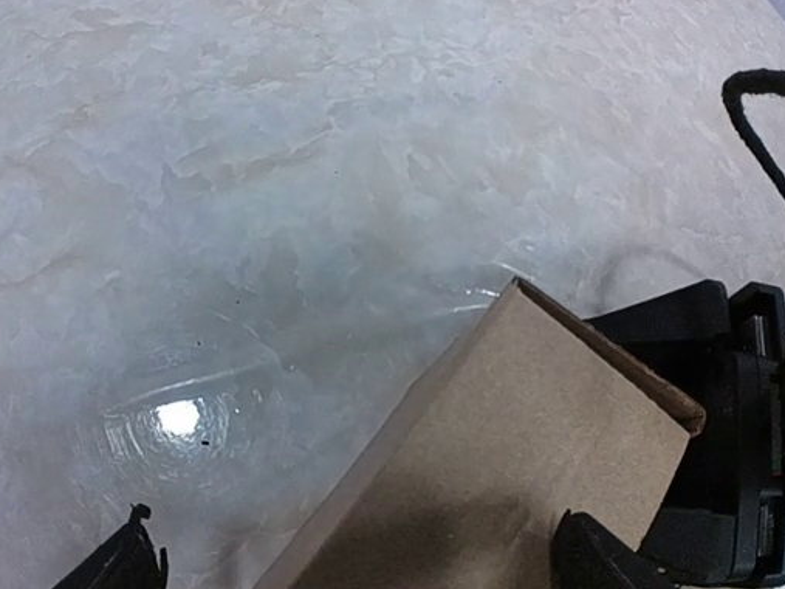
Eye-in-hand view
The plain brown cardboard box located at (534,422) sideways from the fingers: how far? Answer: Just about 4 cm to the right.
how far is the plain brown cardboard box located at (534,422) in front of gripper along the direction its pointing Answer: Roughly 2 cm ahead of the tips.
